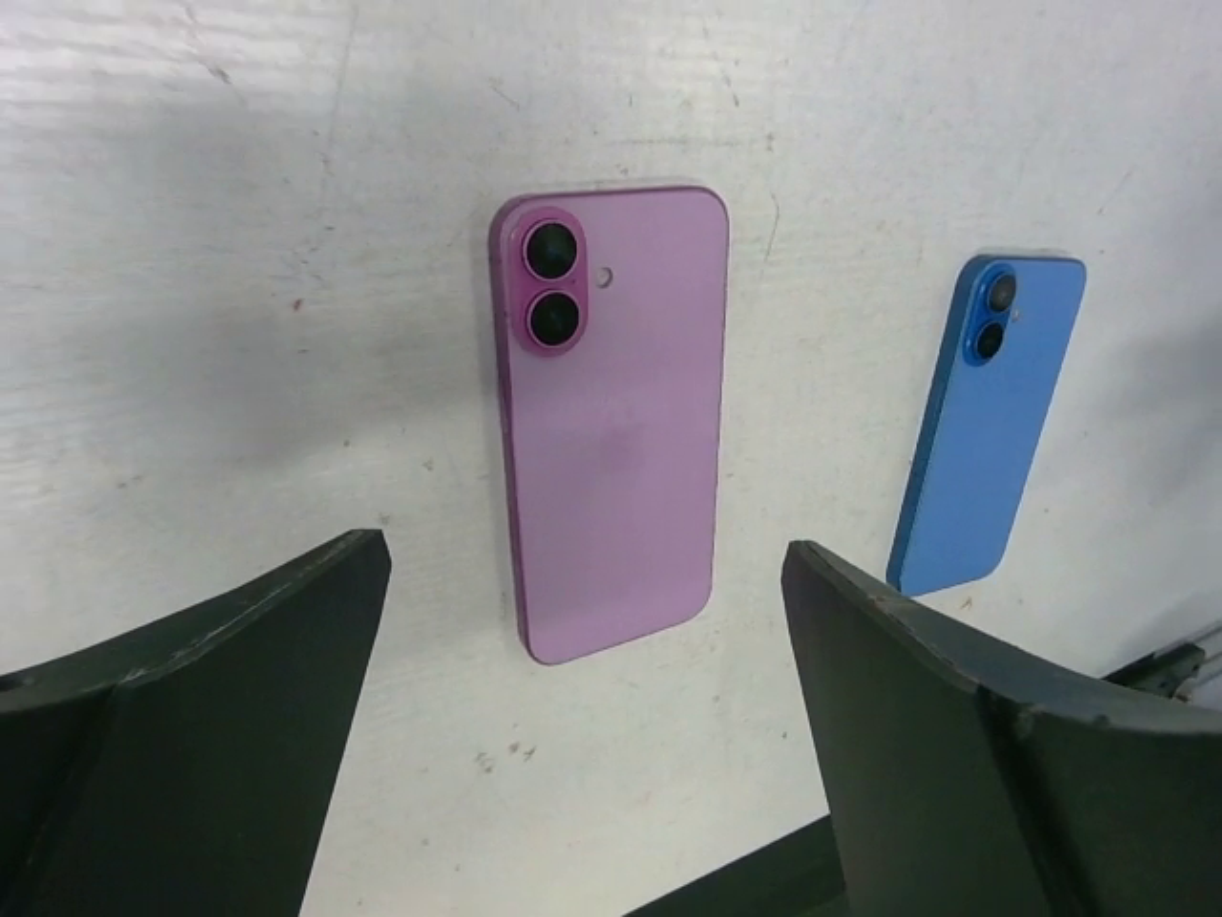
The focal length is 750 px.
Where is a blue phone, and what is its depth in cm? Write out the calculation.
Pixel: (986, 421)
Endpoints: (944, 588), (1027, 256)
Apparent size = sqrt((1027 - 944)**2 + (588 - 256)**2) = 342 px
True size ~ 14.5 cm
Distance from the camera = focal length * true size / apparent size = 750 * 14.5 / 342 = 31.8 cm
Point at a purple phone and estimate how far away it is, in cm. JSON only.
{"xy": [611, 421], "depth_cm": 23.1}
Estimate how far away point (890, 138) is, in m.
0.240
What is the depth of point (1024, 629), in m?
0.403
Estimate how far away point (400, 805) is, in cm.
24.8
